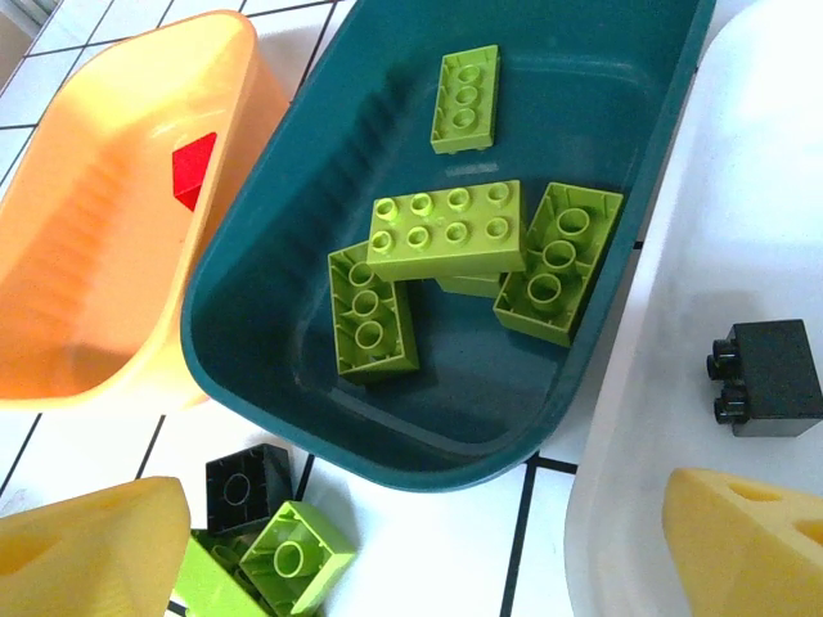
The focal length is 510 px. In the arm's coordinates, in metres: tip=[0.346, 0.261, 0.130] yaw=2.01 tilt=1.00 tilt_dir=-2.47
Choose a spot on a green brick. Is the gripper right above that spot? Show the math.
Green brick: pixel (542, 301)
Going straight down, the gripper lands at: (529, 542)
Error right in the image ≈ 0.021 m
Error up in the image ≈ 0.084 m
Image right, in the arm's axes = (cos(yaw), sin(yaw)) = (cos(2.01), sin(2.01)) = (-0.425, 0.905)
Image up, in the arm's axes = (-sin(yaw), cos(yaw)) = (-0.905, -0.425)
Move = error right × image right + error up × image up = 0.021 × (-0.425, 0.905) + 0.084 × (-0.905, -0.425) = (-0.085, -0.017) m
New position = tip + move = (0.346, 0.261) + (-0.085, -0.017) = (0.261, 0.244) m
Length of the move = √((-0.085)² + (-0.017)²) = 0.087 m
Lined up (within 0.02 m)? 0.087 ≥ 0.02, so no
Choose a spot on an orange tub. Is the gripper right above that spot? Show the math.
Orange tub: pixel (100, 247)
Going straight down, the gripper lands at: (529, 542)
Error right in the image ≈ -0.265 m
Error up in the image ≈ 0.194 m
Image right, in the arm's axes = (cos(yaw), sin(yaw)) = (cos(2.01), sin(2.01)) = (-0.425, 0.905)
Image up, in the arm's axes = (-sin(yaw), cos(yaw)) = (-0.905, -0.425)
Move = error right × image right + error up × image up = -0.265 × (-0.425, 0.905) + 0.194 × (-0.905, -0.425) = (-0.063, -0.322) m
New position = tip + move = (0.346, 0.261) + (-0.063, -0.322) = (0.283, -0.061) m
Length of the move = √((-0.063)² + (-0.322)²) = 0.328 m
Lined up (within 0.02 m)? 0.328 ≥ 0.02, so no
